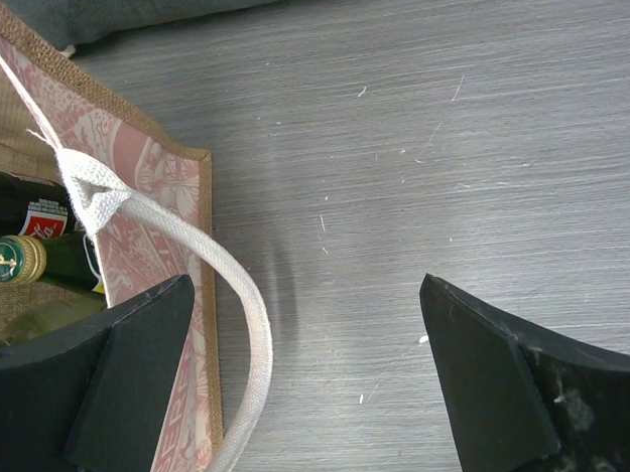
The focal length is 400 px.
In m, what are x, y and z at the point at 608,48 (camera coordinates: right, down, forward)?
(0.277, -0.177, 0.373)

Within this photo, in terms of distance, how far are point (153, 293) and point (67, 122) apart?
139 mm

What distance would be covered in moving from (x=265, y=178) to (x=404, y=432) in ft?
0.908

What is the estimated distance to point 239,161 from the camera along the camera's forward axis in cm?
40.0

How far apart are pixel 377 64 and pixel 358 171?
109 millimetres

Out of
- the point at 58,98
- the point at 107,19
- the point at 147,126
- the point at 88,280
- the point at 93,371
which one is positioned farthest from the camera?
the point at 107,19

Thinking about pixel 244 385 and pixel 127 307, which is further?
pixel 244 385

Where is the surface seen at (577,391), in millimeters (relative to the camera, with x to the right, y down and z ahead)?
(42, 25, 63)

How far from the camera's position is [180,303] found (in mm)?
136

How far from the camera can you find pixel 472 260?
372 millimetres

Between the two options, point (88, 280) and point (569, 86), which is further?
point (569, 86)

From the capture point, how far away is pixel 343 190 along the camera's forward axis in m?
0.388

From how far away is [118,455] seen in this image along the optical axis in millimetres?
93

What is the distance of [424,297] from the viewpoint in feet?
0.486

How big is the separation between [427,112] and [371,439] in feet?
1.042

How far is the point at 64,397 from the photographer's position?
2.86 inches

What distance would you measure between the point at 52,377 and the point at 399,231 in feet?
1.107

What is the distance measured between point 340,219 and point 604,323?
0.258 metres

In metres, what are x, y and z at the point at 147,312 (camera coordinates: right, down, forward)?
(-0.047, 0.021, 0.109)

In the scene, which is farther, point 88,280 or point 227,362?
point 227,362

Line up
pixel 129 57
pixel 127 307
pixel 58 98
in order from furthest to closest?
pixel 129 57 > pixel 58 98 > pixel 127 307

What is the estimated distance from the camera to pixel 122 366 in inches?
3.74

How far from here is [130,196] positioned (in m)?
0.169
